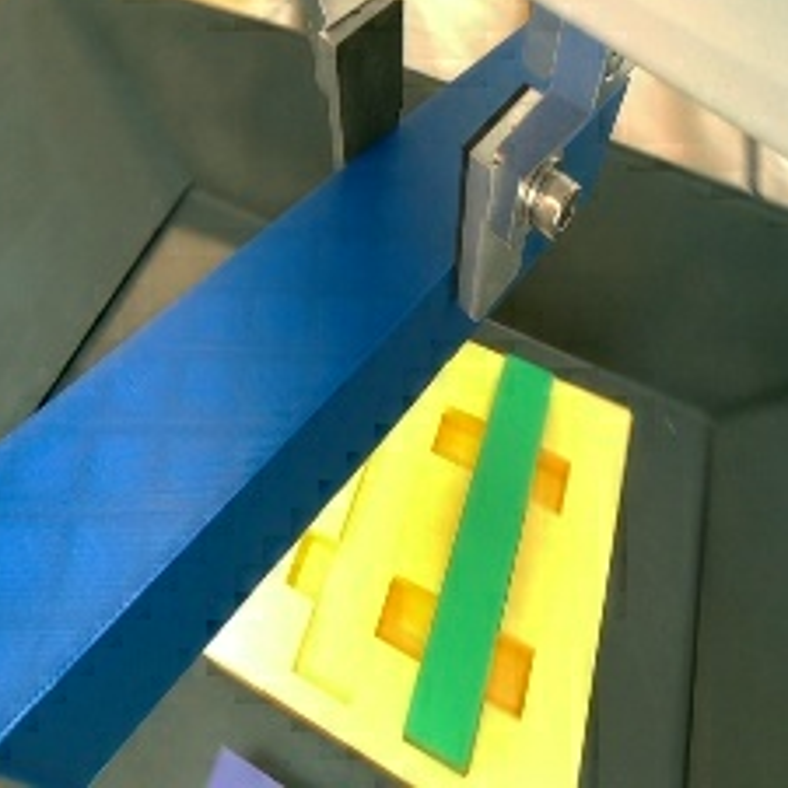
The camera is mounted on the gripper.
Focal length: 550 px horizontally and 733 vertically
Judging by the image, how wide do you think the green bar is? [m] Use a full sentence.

The breadth of the green bar is about 0.037 metres.

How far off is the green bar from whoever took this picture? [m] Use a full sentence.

The image puts the green bar at a depth of 0.300 metres.

